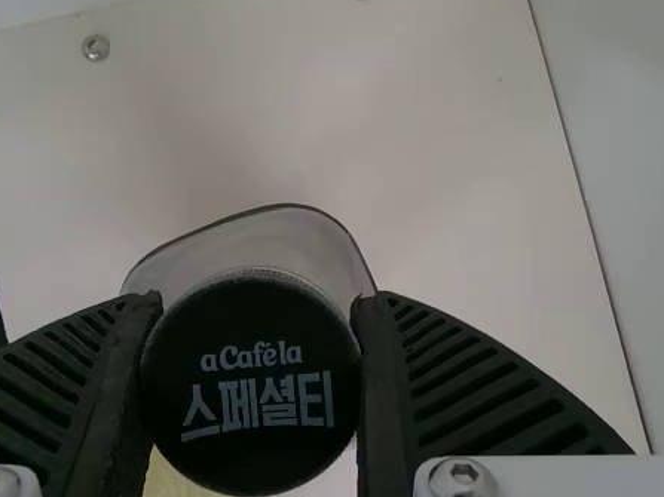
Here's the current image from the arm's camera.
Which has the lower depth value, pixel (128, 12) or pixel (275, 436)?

Pixel (275, 436)

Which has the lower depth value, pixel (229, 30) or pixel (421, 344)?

Pixel (421, 344)

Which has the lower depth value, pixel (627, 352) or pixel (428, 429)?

Pixel (428, 429)

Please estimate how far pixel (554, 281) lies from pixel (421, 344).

Approx. 23.0 cm

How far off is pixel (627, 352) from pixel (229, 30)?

Approx. 26.5 cm

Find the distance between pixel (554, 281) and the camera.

Approx. 30.7 cm

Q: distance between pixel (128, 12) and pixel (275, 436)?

Approx. 26.6 cm

